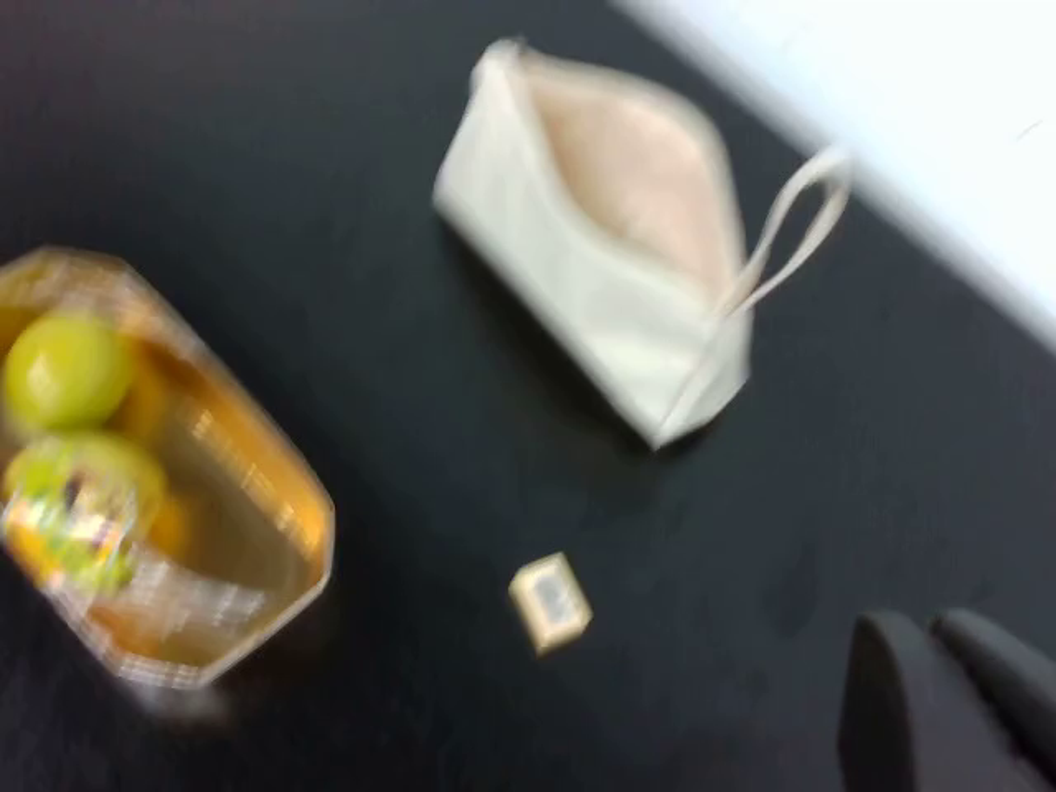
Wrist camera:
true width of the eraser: 3.1 centimeters
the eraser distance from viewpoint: 45.5 centimeters
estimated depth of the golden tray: 43.1 centimeters
